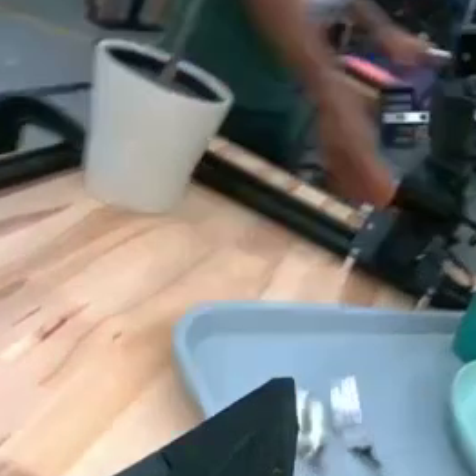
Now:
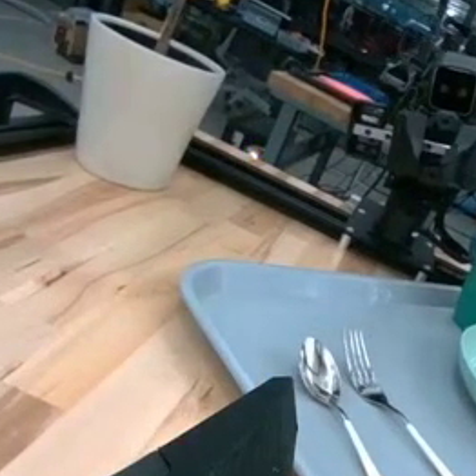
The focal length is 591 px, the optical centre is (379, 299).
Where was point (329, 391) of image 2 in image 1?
[314, 447]
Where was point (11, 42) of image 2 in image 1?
[42, 6]
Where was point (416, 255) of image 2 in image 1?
[421, 278]
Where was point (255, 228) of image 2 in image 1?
[260, 251]
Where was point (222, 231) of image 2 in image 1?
[226, 258]
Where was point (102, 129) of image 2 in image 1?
[109, 157]
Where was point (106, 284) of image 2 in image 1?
[103, 332]
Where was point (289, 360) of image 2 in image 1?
hidden
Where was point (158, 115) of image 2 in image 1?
[164, 145]
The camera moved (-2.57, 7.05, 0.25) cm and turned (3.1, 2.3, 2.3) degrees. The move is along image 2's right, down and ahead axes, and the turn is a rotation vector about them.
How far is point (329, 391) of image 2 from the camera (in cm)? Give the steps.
Same point in image 1: (314, 447)
Lens distortion: small
Corrected for the turn = (314, 447) rotated by (-3.1, -2.3, -2.3) degrees = (295, 485)
Disparity in y = 485 − 391 = 94 px
Pixels from centre = 485 − 299 = 186 px
Depth = (focal length × move down − pixels from centre × move ahead) ÷ disparity = (591 × 7.05 − 186 × 0.25) ÷ 94 = (4166.55 − 46.5) ÷ 94 = 4120.05 ÷ 94 = 43.8 cm
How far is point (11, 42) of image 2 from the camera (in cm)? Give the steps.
Same point in image 1: (42, 6)
Lens distortion: too large to triangulate
Depth by eye ≈ 419.2 cm
